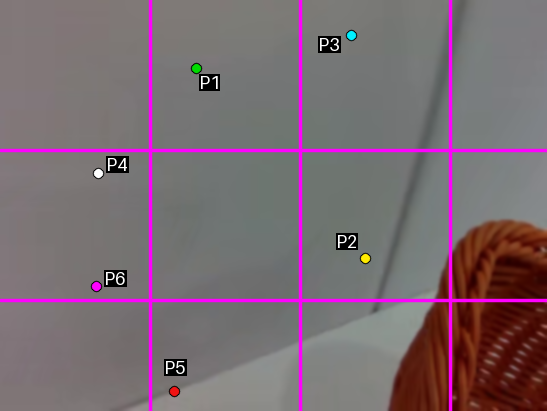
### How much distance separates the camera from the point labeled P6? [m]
0.265 meters.

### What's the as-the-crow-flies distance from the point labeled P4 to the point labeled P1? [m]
0.061 meters.

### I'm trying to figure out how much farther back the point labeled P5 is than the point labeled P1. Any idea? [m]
0.147 meters.

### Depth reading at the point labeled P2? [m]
0.376 meters.

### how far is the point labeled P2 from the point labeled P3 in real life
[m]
0.177 meters.

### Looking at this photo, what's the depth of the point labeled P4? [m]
0.224 meters.

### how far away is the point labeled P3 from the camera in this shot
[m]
0.248 meters.

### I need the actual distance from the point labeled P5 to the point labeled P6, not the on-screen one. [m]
0.133 meters.

